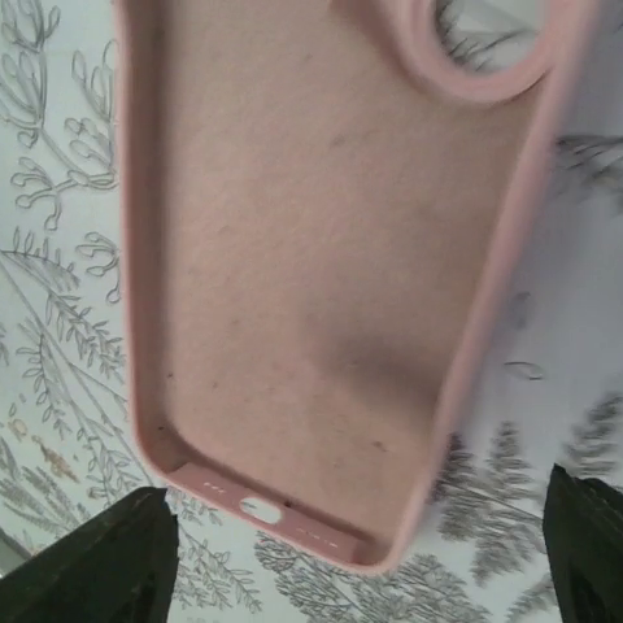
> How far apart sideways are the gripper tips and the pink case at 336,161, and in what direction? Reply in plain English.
About 0.3 inches to the left, I think.
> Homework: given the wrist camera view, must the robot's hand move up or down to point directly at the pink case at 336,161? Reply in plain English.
It has to go up to point at the pink case at 336,161.
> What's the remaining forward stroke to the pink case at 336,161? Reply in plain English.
Around 1.3 inches to go.
